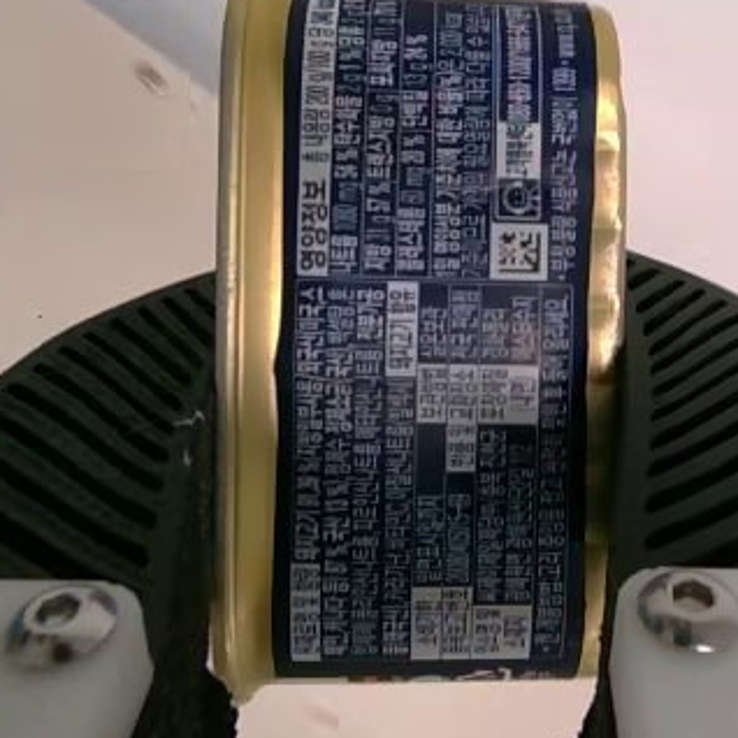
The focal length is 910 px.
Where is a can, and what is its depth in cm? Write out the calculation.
Location: (423, 154)
Edges: (220, 336), (621, 340)
Span in the image = √((621 - 220)² + (340 - 336)²) = 401 px
Real span ≈ 4.6 cm
Distance from the camera = focal length · real span / span in the image = 910 · 4.6 / 401 = 10.4 cm
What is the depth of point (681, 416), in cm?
9.8
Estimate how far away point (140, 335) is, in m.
0.109
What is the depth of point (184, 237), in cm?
52.8
